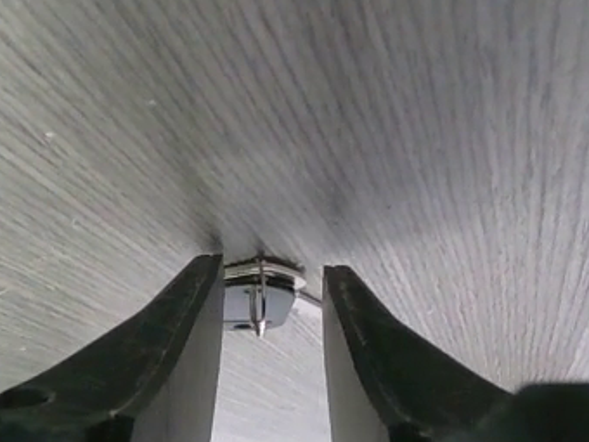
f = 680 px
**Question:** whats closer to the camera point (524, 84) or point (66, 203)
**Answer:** Point (524, 84).

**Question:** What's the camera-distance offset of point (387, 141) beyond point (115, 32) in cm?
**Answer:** 3.0 centimeters.

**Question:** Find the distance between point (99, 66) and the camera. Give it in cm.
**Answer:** 8.7 centimeters.

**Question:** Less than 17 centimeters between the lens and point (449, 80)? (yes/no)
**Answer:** Yes.

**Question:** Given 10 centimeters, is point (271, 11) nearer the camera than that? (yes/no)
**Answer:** Yes.

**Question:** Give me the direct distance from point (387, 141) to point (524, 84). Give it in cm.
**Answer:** 2.3 centimeters.

